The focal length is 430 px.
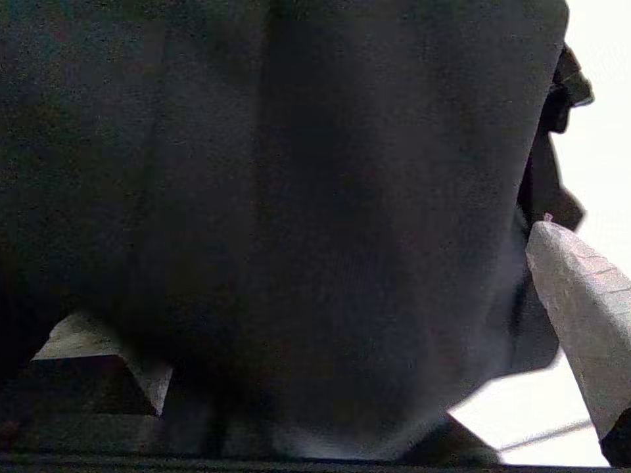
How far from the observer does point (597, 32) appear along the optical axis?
0.273 meters

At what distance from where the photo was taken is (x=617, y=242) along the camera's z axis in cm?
28.5

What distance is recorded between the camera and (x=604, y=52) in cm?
27.5

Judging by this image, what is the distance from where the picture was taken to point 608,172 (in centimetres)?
28.0

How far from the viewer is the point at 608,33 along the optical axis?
0.274 m

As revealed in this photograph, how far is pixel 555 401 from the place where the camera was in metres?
0.298

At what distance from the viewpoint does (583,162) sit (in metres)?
0.277

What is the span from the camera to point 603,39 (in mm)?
274

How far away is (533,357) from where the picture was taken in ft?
0.549
